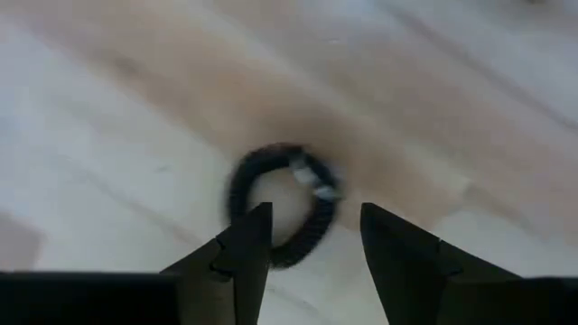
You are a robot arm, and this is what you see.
What's the camera depth reading for the point at x=118, y=13, in millimeters? Leave out the unit.
112
Q: distance between the point at x=414, y=81 and the point at x=506, y=153, in millimeters? Leave out the unit.
44
What depth would a depth sensor at the camera report for the point at x=414, y=81, in millimeters? Leave out the unit.
106
